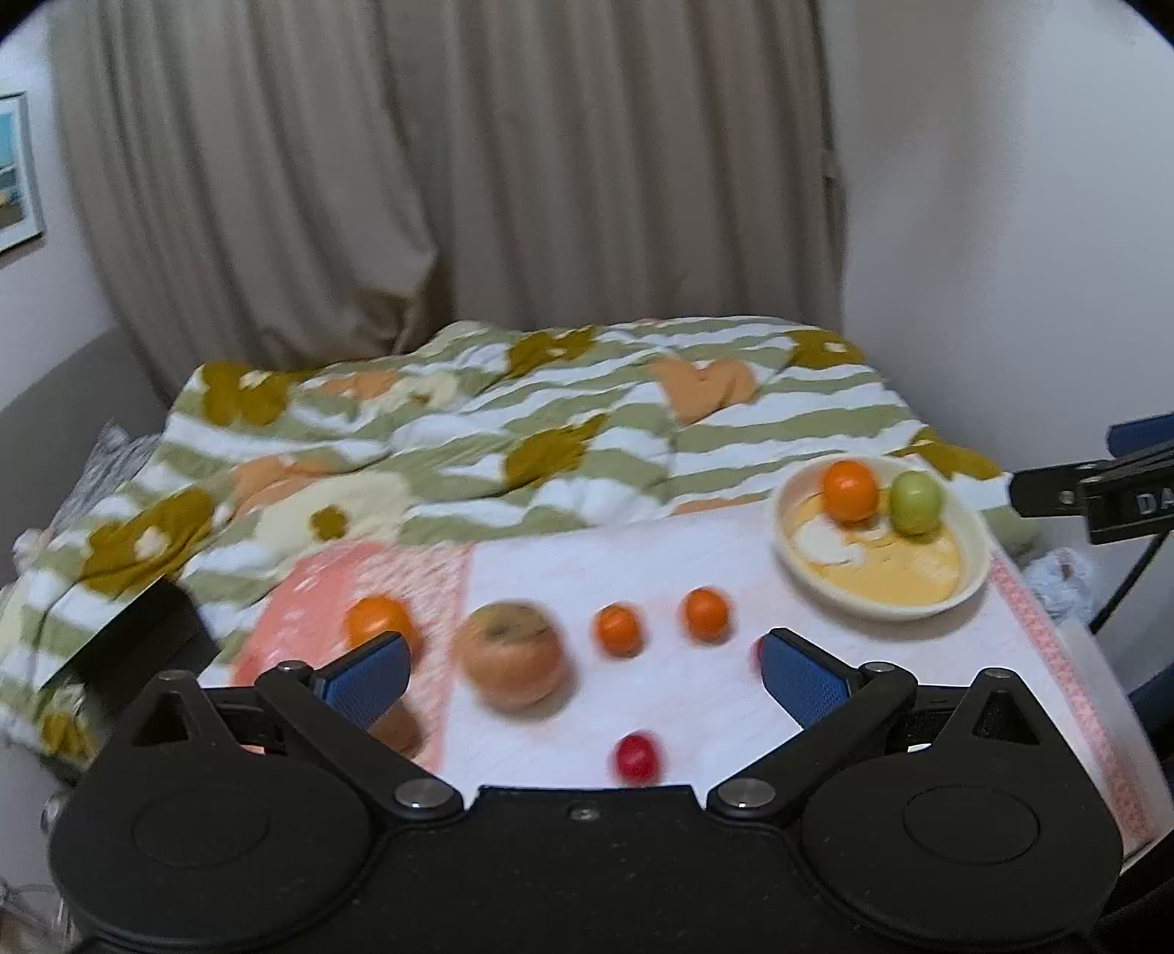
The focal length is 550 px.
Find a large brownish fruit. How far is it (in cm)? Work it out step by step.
Position in the image: (512, 654)
Edge pixels: (486, 605), (537, 704)
Size in pixels = √((537 − 486)² + (704 − 605)²) = 111 px
Actual size ≈ 7.1 cm
Depth = focal length × actual size / size in pixels = 550 × 7.1 / 111 = 35.2 cm
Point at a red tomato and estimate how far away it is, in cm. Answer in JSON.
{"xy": [637, 759], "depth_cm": 29.2}
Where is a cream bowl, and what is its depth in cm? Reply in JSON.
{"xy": [969, 580], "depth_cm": 35.6}
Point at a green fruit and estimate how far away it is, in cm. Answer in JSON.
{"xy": [916, 502], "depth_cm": 40.2}
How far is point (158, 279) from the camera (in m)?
1.145
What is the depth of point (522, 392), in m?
1.116
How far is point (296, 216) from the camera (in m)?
1.120
